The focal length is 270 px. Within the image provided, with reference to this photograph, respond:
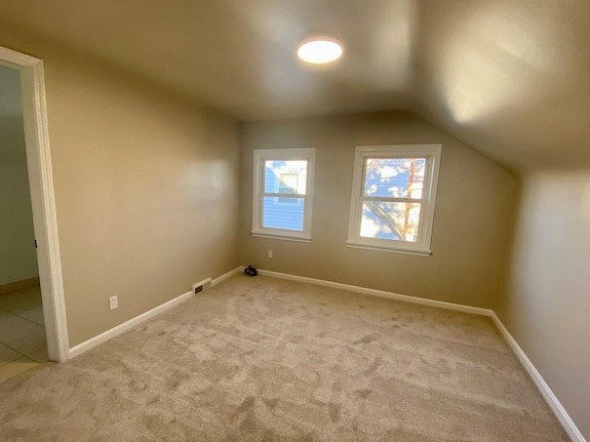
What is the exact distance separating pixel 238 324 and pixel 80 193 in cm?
178

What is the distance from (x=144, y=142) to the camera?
2548mm

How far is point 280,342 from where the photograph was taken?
7.99ft

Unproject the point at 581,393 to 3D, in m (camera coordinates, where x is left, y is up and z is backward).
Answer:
(-1.63, -0.98, -1.61)

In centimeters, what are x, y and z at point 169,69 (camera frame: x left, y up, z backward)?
(102, 122, -220)

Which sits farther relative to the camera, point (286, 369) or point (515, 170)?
point (515, 170)

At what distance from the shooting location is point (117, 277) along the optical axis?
240 centimetres

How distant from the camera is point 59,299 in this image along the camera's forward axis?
196 cm

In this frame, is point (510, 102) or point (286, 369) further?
point (286, 369)

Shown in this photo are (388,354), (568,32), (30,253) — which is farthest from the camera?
(30,253)

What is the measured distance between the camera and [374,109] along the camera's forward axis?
10.6 feet

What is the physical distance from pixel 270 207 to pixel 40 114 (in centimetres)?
273

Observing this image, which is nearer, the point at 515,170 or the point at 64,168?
the point at 64,168

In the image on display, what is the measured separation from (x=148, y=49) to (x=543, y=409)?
3571 millimetres

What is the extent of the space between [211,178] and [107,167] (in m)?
1.38

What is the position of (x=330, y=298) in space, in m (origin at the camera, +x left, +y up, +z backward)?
(-0.44, -0.98, -3.43)

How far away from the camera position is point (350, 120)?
3.52 metres

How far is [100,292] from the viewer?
2269 mm

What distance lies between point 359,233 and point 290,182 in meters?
1.21

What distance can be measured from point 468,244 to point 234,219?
305cm

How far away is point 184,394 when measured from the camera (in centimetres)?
177

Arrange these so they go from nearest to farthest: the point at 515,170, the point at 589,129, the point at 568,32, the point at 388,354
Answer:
the point at 568,32 < the point at 589,129 < the point at 388,354 < the point at 515,170

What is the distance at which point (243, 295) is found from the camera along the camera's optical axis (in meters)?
3.40
